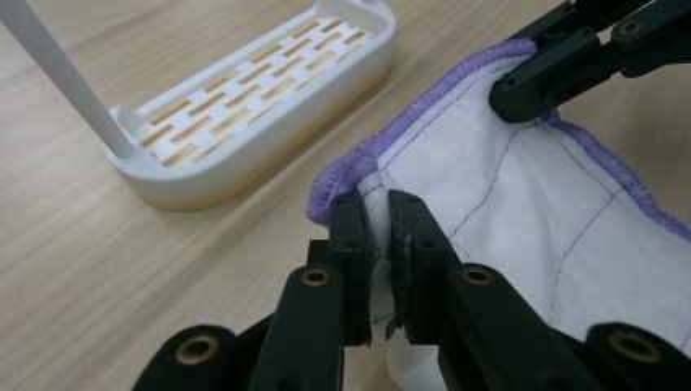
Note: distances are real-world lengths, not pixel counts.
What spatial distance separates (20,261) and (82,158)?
5.3 cm

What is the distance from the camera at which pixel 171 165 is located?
15.4 centimetres

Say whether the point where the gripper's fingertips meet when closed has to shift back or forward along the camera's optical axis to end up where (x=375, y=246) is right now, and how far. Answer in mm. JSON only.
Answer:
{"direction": "back", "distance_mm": 19}

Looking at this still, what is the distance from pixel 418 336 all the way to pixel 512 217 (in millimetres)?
53

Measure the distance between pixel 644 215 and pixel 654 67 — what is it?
0.060 metres

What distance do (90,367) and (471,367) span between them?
0.419 feet

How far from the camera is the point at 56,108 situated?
7.45 inches

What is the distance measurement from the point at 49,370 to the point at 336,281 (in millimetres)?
120

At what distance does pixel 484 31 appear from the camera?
0.235 meters

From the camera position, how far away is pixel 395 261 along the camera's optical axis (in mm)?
87

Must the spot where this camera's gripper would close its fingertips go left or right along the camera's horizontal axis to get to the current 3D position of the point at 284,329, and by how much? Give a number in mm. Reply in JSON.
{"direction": "left", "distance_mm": 20}

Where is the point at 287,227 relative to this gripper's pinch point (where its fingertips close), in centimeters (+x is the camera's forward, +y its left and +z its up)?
(3.9, 3.5, -0.7)

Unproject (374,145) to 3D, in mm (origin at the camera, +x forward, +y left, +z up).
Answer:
(112, -10, 15)

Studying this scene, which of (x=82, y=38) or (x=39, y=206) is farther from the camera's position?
(x=82, y=38)

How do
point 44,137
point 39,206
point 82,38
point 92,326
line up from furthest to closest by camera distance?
point 82,38 > point 44,137 > point 39,206 > point 92,326

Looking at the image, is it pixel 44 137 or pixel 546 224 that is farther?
pixel 44 137

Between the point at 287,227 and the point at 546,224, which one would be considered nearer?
the point at 546,224

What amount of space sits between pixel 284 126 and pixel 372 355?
0.333ft

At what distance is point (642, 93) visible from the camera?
20.1 centimetres

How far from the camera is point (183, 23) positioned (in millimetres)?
235

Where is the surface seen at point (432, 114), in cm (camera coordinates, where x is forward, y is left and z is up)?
(11.7, -2.9, 2.6)

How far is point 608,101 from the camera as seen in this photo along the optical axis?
19.8 cm

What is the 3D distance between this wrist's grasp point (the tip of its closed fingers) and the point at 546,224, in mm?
56

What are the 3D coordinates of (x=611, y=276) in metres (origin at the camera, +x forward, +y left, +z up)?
(0.115, -0.088, -0.027)

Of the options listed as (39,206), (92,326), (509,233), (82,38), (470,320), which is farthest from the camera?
(82,38)

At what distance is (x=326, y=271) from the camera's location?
7.0 cm

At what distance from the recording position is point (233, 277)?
13.9cm
